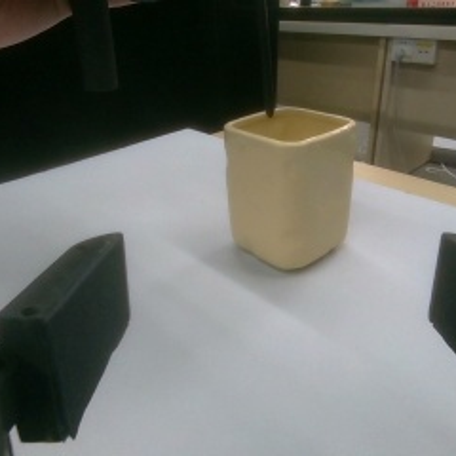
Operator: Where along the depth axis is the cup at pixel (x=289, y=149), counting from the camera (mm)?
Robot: Approximately 280 mm.
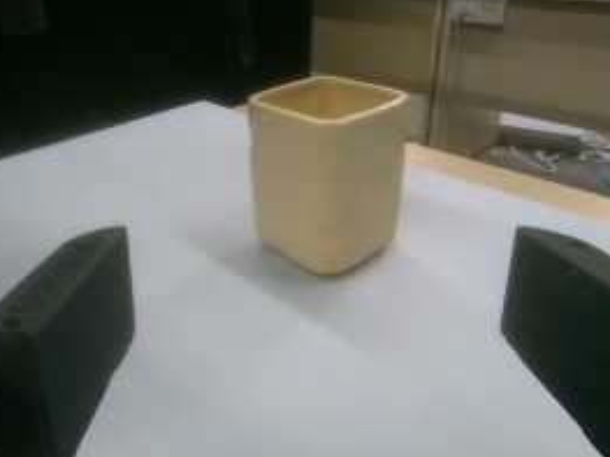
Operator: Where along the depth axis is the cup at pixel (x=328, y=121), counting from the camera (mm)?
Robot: Approximately 281 mm.
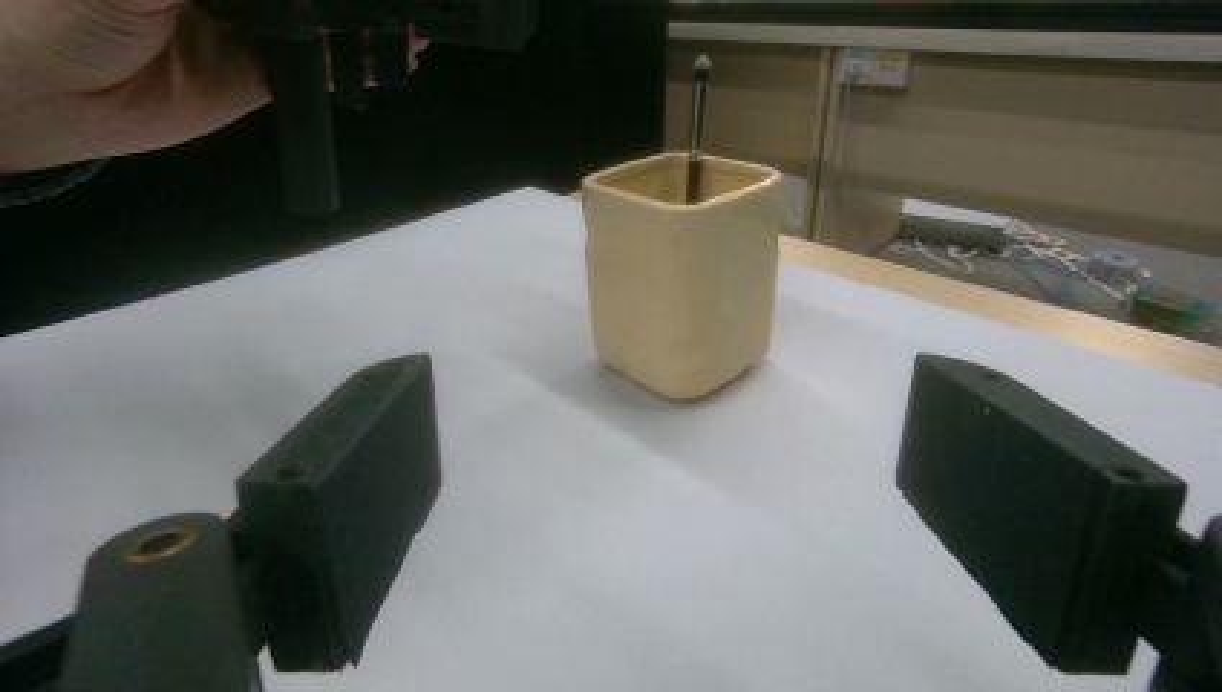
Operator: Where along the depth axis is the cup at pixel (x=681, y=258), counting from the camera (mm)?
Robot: Approximately 289 mm.
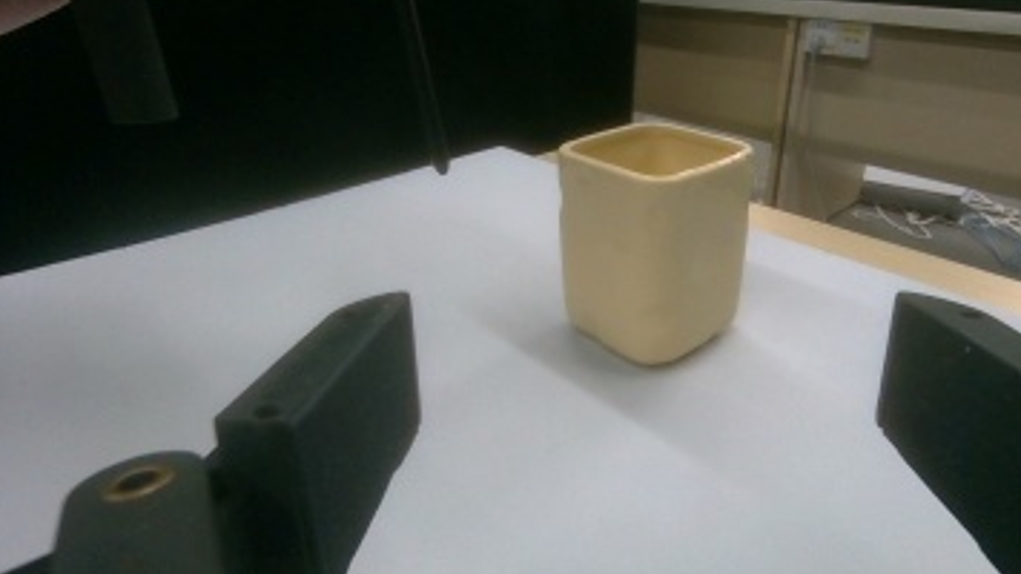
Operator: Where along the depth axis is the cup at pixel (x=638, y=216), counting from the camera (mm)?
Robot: Approximately 295 mm.
